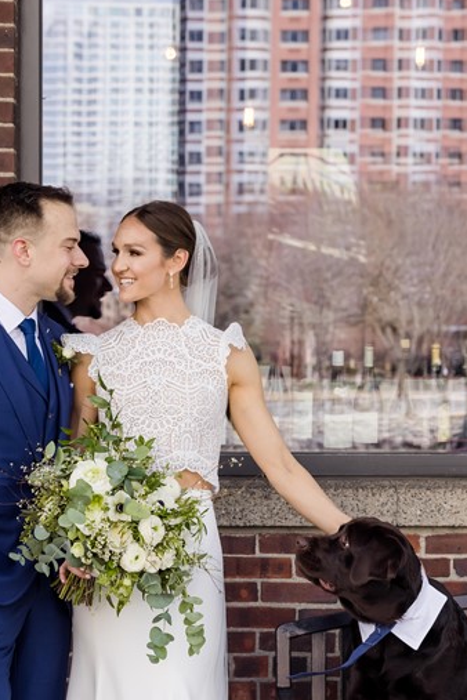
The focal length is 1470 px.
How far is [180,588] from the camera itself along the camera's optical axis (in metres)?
3.80

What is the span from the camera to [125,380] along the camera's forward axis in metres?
4.10

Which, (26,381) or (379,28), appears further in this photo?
(379,28)

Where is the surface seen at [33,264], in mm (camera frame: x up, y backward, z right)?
(225, -3895, -526)

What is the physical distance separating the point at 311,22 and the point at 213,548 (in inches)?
204

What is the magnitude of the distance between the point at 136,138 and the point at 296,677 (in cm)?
463

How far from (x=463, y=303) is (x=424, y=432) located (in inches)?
64.3

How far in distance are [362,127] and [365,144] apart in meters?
0.10

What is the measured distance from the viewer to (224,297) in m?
8.54

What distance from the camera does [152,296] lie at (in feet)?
13.7

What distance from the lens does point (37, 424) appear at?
391 centimetres

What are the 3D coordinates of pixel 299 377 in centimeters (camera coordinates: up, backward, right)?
(-15, -801, 36)

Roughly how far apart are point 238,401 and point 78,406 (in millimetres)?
458

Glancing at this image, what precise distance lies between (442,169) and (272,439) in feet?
15.8

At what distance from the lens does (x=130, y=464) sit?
145 inches

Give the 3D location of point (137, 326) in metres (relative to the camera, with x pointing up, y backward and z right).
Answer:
(0.07, -4.19, -0.27)

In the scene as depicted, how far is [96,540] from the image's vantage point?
365 centimetres

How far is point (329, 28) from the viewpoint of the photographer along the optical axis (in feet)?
28.5

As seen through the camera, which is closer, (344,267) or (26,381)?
(26,381)

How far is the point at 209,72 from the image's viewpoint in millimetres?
8508

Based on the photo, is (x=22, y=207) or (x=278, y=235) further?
(x=278, y=235)
